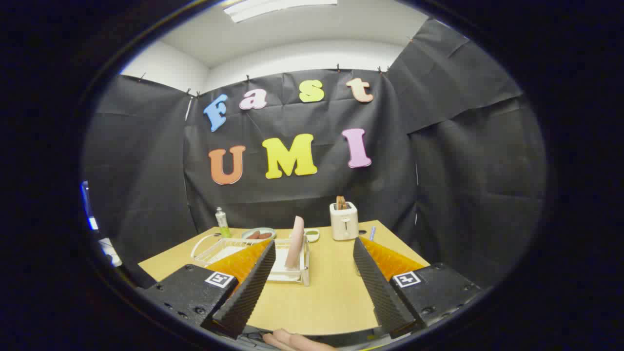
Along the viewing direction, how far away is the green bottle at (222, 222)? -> 0.729 metres
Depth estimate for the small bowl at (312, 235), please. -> 0.758 metres
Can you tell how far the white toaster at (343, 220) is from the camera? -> 0.689 metres
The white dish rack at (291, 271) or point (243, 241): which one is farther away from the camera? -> point (243, 241)
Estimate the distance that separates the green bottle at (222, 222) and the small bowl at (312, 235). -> 0.503 metres
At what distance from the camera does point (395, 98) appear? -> 0.996 metres
